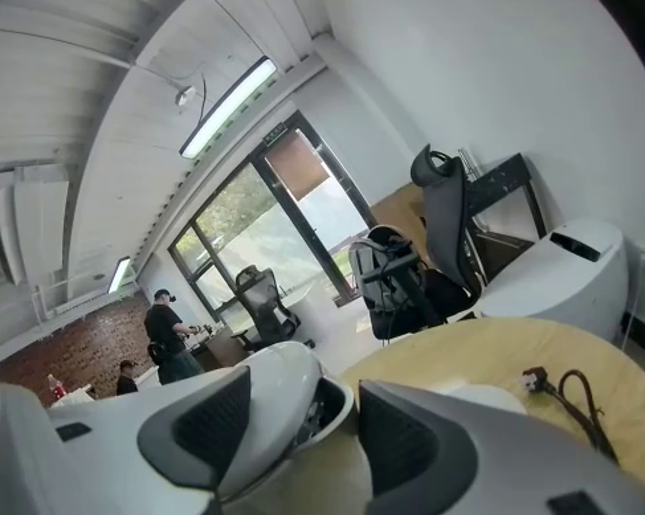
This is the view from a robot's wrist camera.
Depth-wise, which is further back, the point at (195,285) or the point at (186,159)?
(a) the point at (195,285) (b) the point at (186,159)
a
between the point at (419,309) and the point at (341,301) which is further from camera
(a) the point at (419,309) (b) the point at (341,301)
b
At what distance from the camera does the point at (330,125) appear?
(a) 9.2 m (b) 5.7 m (c) 2.1 m (d) 3.5 m
c
How far is the point at (309,233) from where the picture was taken?
(a) 0.3 m (b) 0.6 m (c) 1.3 m (d) 2.7 m
d
What's the distance between the point at (309,233) and the point at (186,159)?
(a) 2.0 m (b) 3.3 m
a
What distance separates the point at (329,211) from the camera?
(a) 9.1 m (b) 1.4 m (c) 4.9 m (d) 2.6 m
d
distance from the point at (419,309) to the point at (341,301)?
(a) 1.4 m (b) 0.9 m (c) 2.1 m
c
